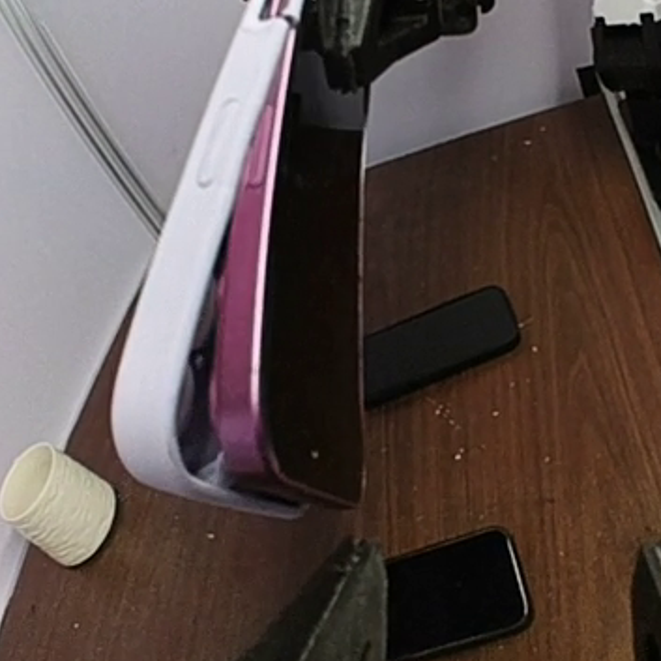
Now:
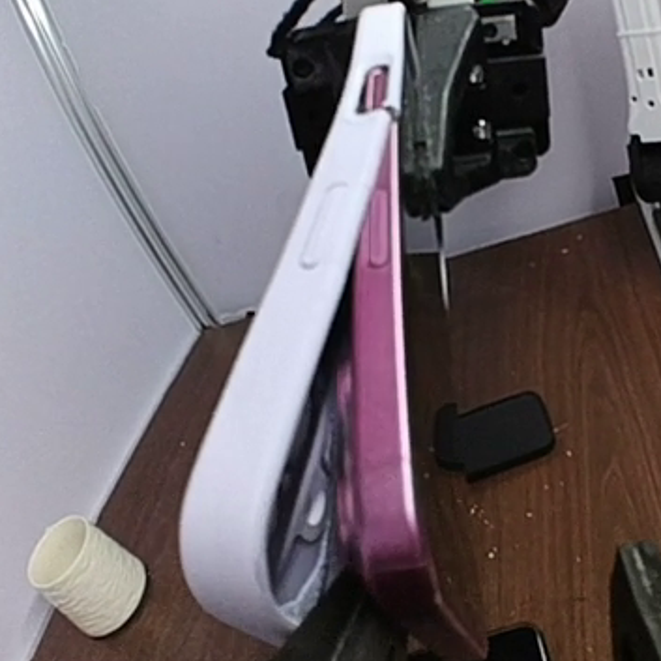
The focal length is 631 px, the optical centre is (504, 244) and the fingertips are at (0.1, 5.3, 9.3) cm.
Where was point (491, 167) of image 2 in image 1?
[428, 28]
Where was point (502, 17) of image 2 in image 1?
out of view
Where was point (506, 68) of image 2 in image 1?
out of view
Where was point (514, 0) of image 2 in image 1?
out of view
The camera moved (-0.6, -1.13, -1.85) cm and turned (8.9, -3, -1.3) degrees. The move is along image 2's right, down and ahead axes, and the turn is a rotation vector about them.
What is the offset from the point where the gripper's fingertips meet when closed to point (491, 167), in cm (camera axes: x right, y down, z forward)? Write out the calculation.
Match in image 1: (428, 28)
Lens distortion: too large to triangulate
Estimated depth ≈ 22.8 cm
Right of the camera = (x - centre x) × depth / focal length = (491 - 504) × 22.8 / 631 = -0.5 cm
Down from the camera = (y - centre y) × depth / focal length = (167 - 244) × 22.8 / 631 = -2.8 cm
From the fingertips = (right, down, depth) - fingertips = (-0.5, -2.8, 22.8) - (0.1, 5.3, 9.3) = (-0.6, -8.1, 13.5) cm
Between the fingers? no
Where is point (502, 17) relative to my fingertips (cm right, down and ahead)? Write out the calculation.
Match in image 1: out of view, so can't triangulate
Estimated depth ≈ 23.0 cm
Right of the camera ≈ -0.1 cm
Down from the camera ≈ -8.6 cm
From the fingertips = (right, down, depth) - fingertips = (-0.1, -8.6, 23.0) - (0.1, 5.3, 9.3) = (-0.2, -13.9, 13.7) cm
Between the fingers? no
